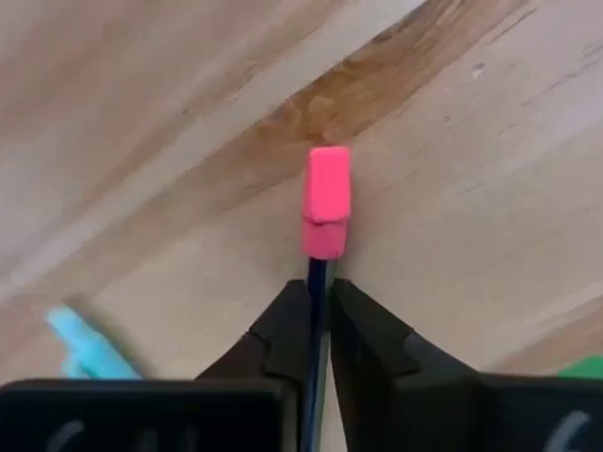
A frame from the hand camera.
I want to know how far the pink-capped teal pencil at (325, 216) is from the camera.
9 cm
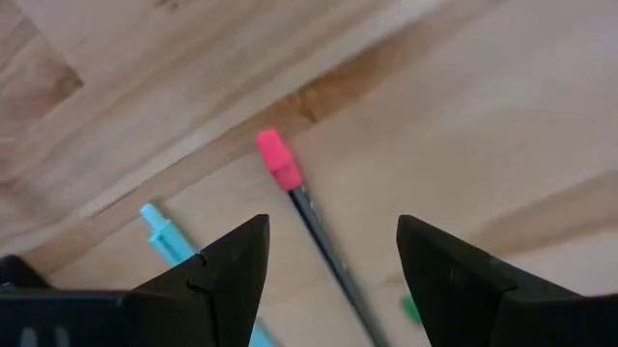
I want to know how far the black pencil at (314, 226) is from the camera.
15 cm
